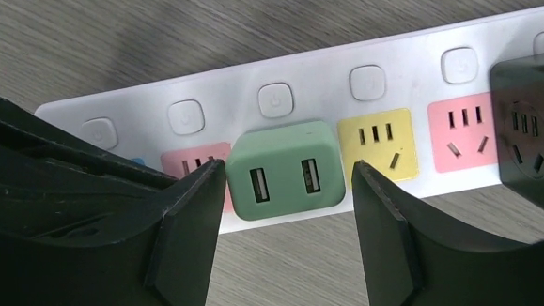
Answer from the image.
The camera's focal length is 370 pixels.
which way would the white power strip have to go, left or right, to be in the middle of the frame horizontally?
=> Left.
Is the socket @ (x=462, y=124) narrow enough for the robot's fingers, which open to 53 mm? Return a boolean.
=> True
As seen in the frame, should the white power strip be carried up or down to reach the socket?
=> Down.
